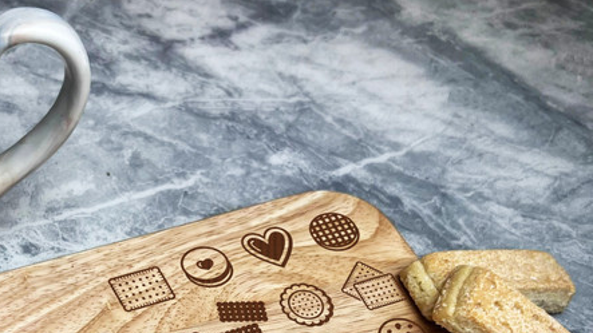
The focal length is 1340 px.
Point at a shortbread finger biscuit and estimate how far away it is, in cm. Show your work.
Location: (501, 262)
Edge pixels: (400, 273), (572, 281)
Size in pixels = sqrt((572 - 400)**2 + (281 - 273)**2) = 172 px
Actual size ~ 7.2 cm
Distance from the camera = focal length * actual size / size in pixels = 1340 * 7.2 / 172 = 56.1 cm
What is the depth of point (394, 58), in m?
0.710
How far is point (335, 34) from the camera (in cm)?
71.9
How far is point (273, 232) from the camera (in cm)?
57.2
